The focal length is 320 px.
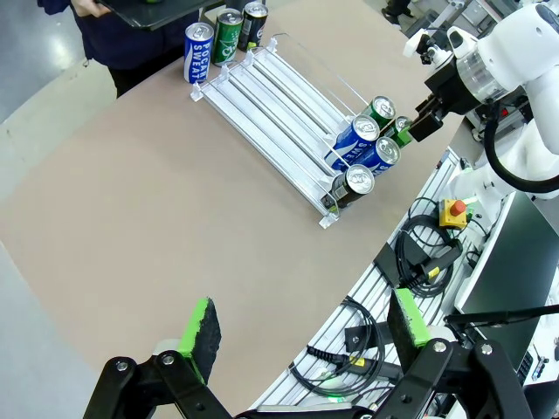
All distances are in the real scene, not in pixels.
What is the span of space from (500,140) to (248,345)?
7.620 ft

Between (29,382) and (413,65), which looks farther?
(29,382)

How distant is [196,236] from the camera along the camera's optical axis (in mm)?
530

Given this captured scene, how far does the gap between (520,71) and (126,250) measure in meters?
0.650

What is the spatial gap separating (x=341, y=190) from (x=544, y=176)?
1.744 feet

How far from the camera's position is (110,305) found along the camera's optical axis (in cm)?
45.9

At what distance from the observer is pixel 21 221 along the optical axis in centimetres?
44.4

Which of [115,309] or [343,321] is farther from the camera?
[343,321]

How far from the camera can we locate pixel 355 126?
51.2 cm

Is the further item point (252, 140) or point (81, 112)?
point (81, 112)

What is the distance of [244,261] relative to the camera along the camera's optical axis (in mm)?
541

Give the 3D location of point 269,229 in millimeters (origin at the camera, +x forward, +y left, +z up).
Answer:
(569, 17, -30)

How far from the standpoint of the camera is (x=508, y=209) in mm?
890

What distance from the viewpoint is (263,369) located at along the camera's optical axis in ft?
1.635

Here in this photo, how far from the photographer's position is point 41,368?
950 millimetres

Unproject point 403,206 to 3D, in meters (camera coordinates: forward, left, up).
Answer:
(0.666, -0.277, 0.014)

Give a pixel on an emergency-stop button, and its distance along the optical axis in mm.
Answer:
(454,210), 790 mm

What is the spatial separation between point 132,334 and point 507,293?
1.024m
